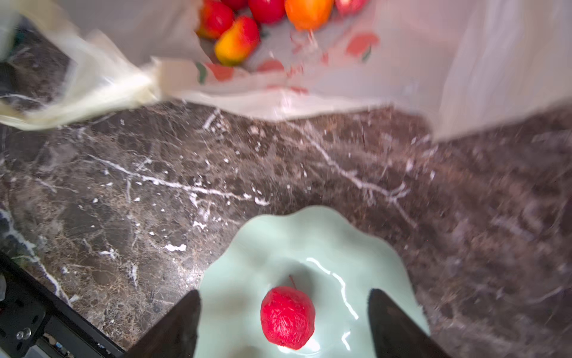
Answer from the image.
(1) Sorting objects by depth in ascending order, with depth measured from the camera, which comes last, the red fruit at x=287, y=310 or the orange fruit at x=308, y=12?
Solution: the orange fruit
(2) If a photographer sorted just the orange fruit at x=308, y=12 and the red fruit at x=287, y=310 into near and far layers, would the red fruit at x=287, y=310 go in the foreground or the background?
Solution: the foreground
